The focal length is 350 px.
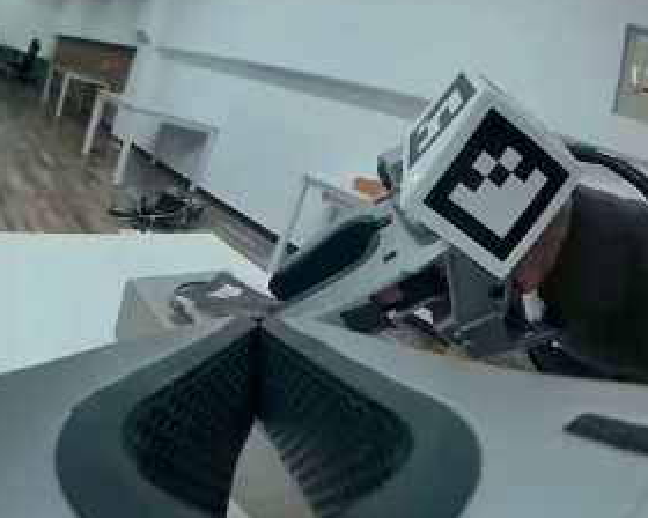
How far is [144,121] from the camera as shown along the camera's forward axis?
3712 millimetres

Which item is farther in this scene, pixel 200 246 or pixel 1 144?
pixel 1 144

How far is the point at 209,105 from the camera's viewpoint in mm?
3173

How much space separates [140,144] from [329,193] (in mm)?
3061

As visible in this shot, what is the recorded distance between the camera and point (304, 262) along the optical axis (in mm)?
254

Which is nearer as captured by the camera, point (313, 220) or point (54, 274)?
point (54, 274)

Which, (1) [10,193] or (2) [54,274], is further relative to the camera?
(1) [10,193]

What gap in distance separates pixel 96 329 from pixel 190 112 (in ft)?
11.963

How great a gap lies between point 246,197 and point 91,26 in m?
4.522

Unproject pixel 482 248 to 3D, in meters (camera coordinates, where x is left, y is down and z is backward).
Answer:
(-0.072, -0.002, -0.161)

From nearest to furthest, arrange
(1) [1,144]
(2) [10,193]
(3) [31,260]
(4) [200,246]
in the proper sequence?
(3) [31,260], (4) [200,246], (2) [10,193], (1) [1,144]

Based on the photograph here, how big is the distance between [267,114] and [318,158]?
67.3 cm

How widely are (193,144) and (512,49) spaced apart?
9.786 ft

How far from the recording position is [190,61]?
324.7 cm

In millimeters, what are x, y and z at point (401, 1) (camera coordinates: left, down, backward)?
(-641, -1779, -2070)

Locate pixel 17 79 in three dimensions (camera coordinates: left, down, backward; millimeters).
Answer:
(5239, -2763, -4011)

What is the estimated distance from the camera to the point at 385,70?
2230mm

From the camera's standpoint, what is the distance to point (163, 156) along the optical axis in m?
3.590

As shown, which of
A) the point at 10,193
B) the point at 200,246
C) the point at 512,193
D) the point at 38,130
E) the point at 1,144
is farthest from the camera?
the point at 38,130

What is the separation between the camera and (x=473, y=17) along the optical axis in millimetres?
1888

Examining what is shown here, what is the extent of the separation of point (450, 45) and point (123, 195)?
2.683 meters

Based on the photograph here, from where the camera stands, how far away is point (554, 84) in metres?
1.766

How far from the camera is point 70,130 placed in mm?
3476
